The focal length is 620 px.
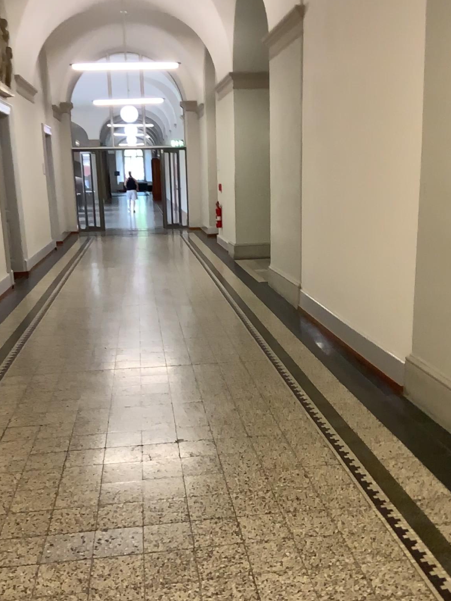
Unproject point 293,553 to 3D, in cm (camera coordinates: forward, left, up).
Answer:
(243, -27, -99)

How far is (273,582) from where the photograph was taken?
2258mm

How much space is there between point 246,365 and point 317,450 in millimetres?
1542

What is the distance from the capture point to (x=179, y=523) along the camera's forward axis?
265cm

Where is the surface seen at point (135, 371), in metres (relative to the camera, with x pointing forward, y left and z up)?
(4.69, 0.68, -0.54)

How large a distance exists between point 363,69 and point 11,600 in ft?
13.3

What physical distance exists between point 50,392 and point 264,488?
1.95 m

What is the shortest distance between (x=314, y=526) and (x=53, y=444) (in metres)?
1.57

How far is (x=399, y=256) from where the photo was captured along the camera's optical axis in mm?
4142

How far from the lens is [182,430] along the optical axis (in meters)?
3.61

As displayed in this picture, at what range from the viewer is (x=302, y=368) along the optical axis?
473 cm

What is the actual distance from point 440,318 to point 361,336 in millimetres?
1253

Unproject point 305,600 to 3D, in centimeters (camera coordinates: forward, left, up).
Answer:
(216, -28, -104)

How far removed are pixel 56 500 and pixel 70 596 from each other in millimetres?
700

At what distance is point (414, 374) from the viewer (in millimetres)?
3969

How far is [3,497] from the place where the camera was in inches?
114

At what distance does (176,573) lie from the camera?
232 centimetres

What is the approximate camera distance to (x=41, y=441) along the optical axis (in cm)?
347
